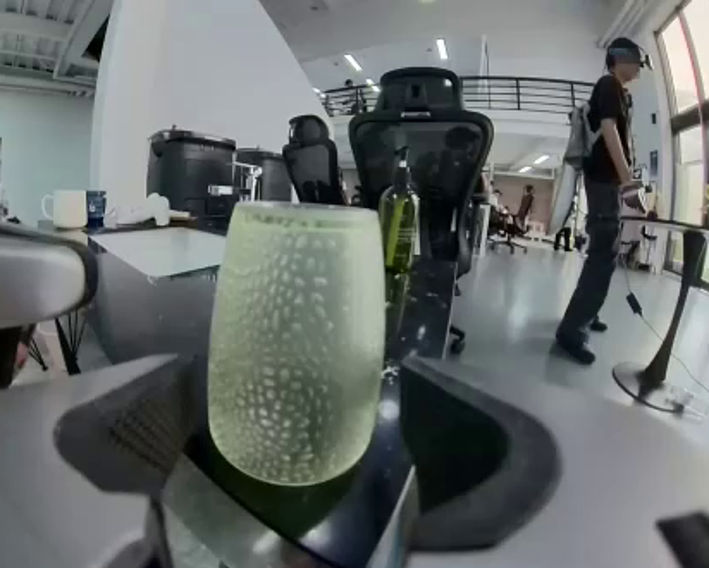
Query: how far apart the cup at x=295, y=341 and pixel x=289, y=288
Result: Around 0.017 meters, point to point.
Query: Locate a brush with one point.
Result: There isn't a brush in this view.
